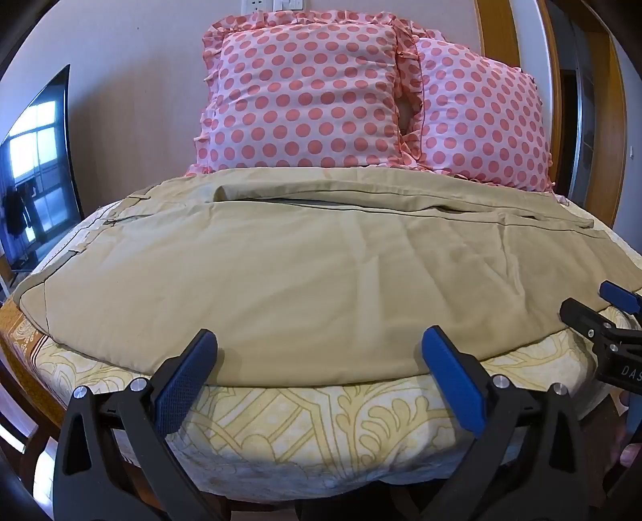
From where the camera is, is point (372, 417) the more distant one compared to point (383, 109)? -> no
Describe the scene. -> A beige piece of fabric, possibly a garment, lies spread across a surface covered in a cream and yellow patterned cloth. Two pink polka-dot pillows with ruffled edges rest behind it against the wall, and a dark screen stands on the left. Black gripper arms with blue pads reach in from the bottom and right.
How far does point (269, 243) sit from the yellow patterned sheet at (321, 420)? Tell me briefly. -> roughly 155 mm
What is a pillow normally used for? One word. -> Sleeping
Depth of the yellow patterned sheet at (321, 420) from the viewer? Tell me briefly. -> Approximately 84 mm.
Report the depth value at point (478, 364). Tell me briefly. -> I'd say 73 mm.
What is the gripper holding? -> The grippers don't appear to be holding anything.
